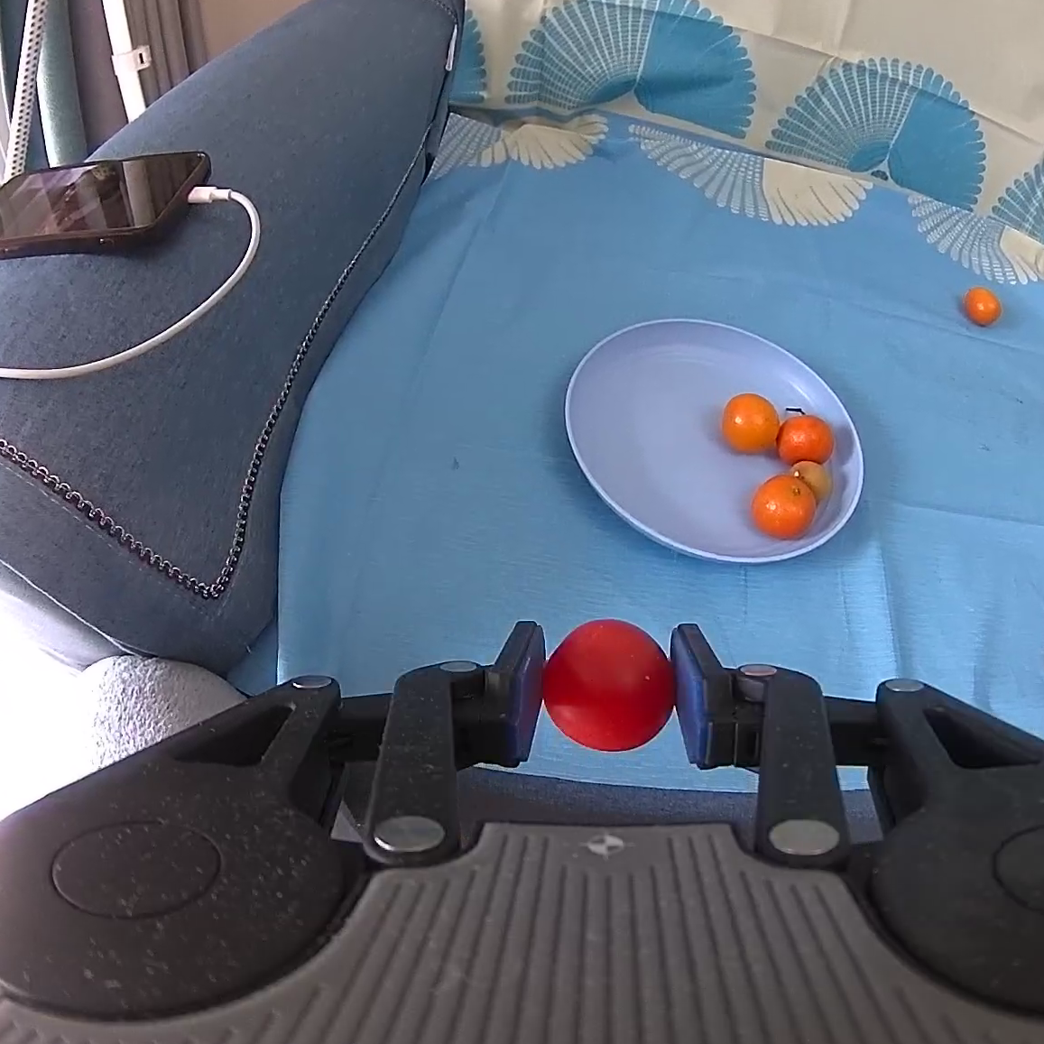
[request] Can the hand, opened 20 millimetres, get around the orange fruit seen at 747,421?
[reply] no
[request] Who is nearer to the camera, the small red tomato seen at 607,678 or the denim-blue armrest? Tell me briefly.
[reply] That's the small red tomato.
